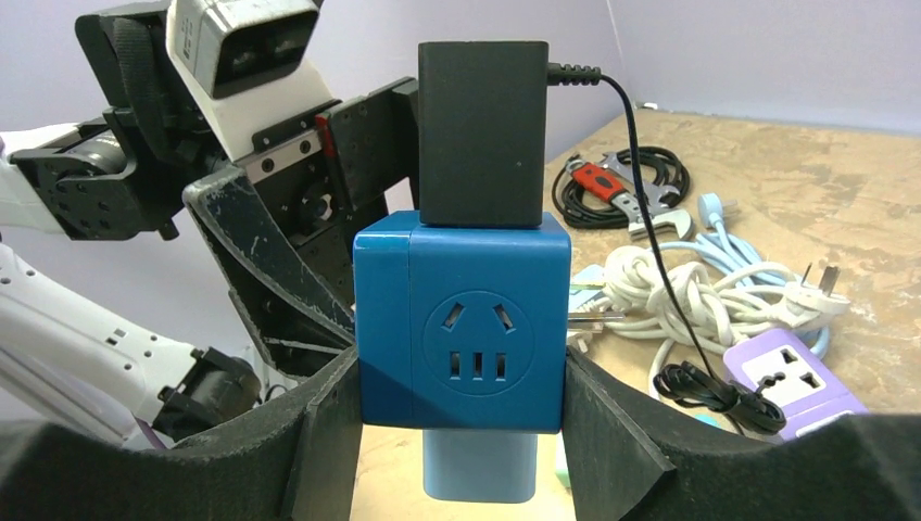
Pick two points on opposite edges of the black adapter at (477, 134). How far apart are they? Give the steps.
Real size: about 3.3 cm
Edge pixels: (419, 134), (544, 134)
Apparent size = 544 - 419 = 125 px
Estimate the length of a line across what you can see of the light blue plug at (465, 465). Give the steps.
Real size: about 3.5 cm
Edge pixels: (424, 464), (535, 468)
Apparent size = sqrt((535 - 424)^2 + (468 - 464)^2) = 111 px
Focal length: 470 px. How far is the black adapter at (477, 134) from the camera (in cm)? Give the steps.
Distance = focal length * real size / apparent size = 470 * 3.3 / 125 = 12.4 cm
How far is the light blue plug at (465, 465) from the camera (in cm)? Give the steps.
Distance = focal length * real size / apparent size = 470 * 3.5 / 111 = 14.8 cm
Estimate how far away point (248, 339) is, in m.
0.75
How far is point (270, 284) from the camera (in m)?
0.18
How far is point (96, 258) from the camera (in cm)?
63.2
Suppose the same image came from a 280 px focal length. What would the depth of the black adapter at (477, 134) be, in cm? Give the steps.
Distance = focal length * real size / apparent size = 280 * 3.3 / 125 = 7.4 cm
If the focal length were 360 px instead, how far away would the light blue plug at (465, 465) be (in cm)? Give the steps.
Distance = focal length * real size / apparent size = 360 * 3.5 / 111 = 11.4 cm
